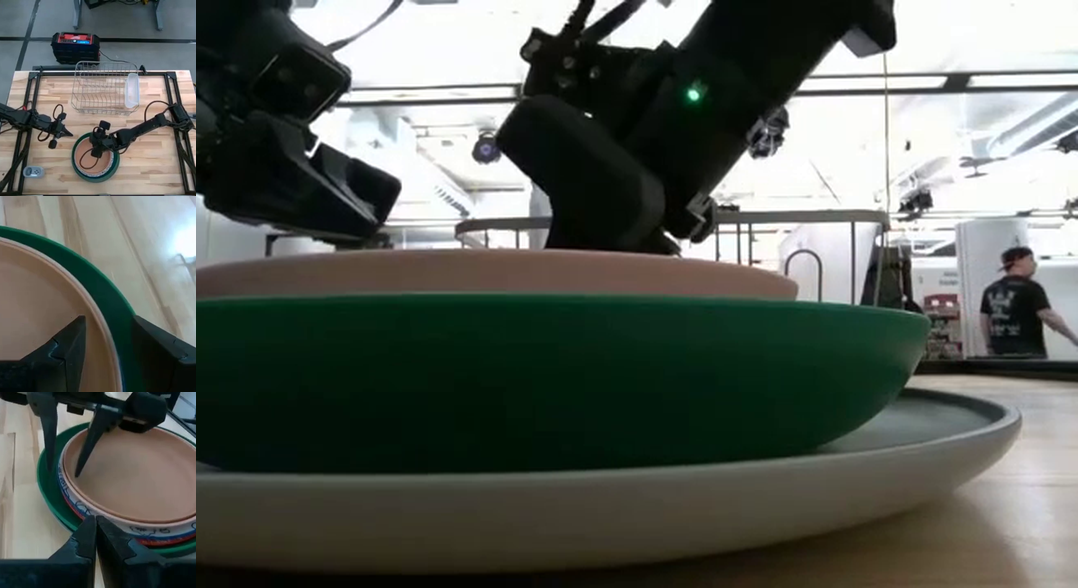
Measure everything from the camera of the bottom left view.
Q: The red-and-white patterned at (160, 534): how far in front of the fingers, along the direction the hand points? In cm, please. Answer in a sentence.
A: For the fingertips to be even with the red-and-white patterned at (160, 534), the arm must advance 4.7 centimeters.
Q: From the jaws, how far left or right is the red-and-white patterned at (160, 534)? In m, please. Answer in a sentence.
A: The lateral shift required before the jaws line up with the red-and-white patterned at (160, 534) is 0.066 meters to the right.
